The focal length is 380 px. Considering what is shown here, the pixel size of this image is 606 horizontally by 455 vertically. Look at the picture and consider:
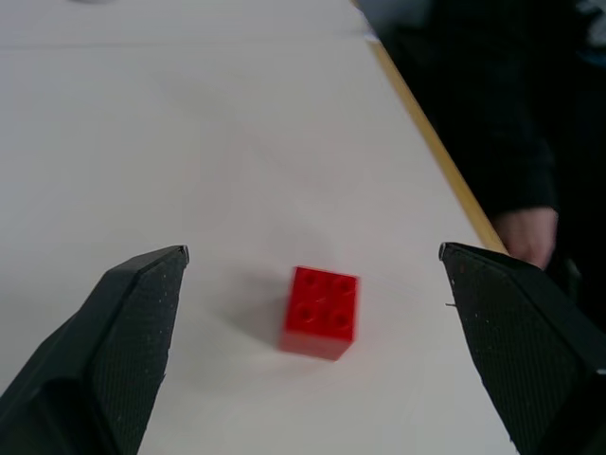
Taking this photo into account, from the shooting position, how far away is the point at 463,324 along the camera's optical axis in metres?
0.093

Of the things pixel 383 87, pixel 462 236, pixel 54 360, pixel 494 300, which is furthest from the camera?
pixel 383 87

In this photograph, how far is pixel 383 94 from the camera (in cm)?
32.7

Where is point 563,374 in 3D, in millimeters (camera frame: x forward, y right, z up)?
(58, 42, -24)

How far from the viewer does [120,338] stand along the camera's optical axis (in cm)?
6.4

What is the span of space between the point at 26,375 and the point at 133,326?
17 mm

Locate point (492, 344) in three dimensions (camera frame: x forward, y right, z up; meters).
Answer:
(0.078, 0.041, -0.025)

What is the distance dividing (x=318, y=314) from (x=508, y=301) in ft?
0.306

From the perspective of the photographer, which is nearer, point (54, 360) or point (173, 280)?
point (54, 360)

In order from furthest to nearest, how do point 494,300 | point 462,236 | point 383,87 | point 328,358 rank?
1. point 383,87
2. point 462,236
3. point 328,358
4. point 494,300

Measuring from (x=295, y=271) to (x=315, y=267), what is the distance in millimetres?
37

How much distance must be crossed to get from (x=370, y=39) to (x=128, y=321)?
391mm

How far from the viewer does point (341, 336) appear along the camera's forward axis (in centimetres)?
15.3

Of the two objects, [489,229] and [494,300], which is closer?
[494,300]

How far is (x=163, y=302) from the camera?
0.281ft

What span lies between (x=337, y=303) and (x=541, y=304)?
99mm

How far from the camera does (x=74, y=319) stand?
6.4 cm

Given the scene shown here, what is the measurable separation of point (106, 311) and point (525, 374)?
0.076 m

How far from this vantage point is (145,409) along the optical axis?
73mm

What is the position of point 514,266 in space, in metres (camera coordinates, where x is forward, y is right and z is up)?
(0.077, 0.045, -0.009)

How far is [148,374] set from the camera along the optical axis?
2.96 inches

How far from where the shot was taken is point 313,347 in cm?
16.6

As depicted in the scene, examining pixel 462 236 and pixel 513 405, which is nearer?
pixel 513 405
